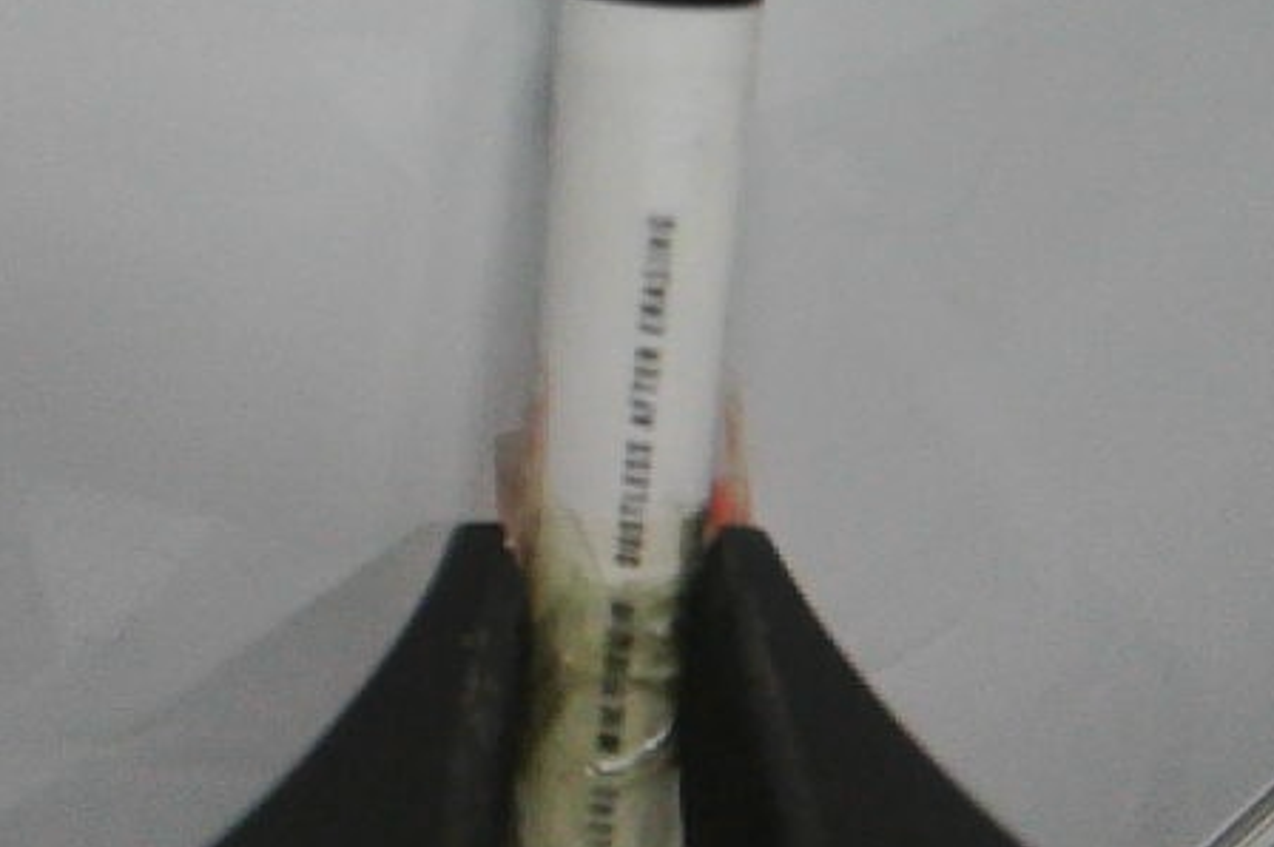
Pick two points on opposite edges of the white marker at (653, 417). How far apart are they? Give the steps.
True size ≈ 1.4 cm
Edges: (545, 408), (718, 424)
Size in the image = √((718 − 545)² + (424 − 408)²) = 174 px
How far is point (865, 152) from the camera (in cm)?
13.3
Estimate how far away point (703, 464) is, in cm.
11.1
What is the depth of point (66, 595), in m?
0.11
